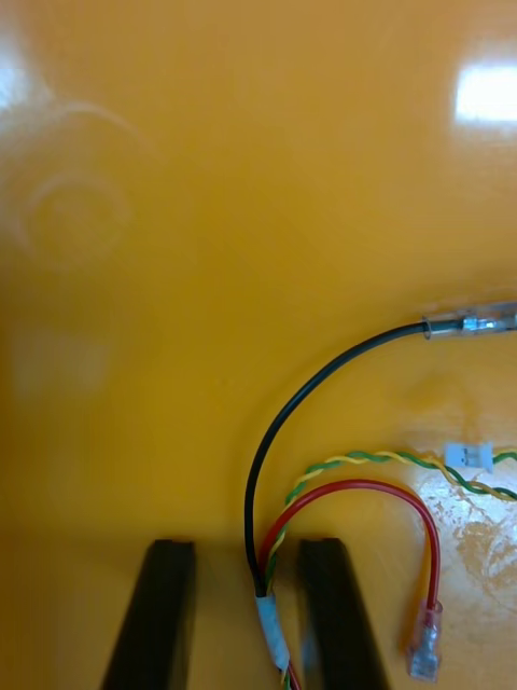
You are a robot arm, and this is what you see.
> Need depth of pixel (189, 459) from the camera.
9 centimeters
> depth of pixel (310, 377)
9 centimeters
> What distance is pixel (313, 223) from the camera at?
8 centimeters
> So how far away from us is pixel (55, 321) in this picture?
8 centimeters
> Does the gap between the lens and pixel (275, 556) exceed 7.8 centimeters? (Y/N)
Y
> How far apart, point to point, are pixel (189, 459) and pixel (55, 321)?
4 centimeters
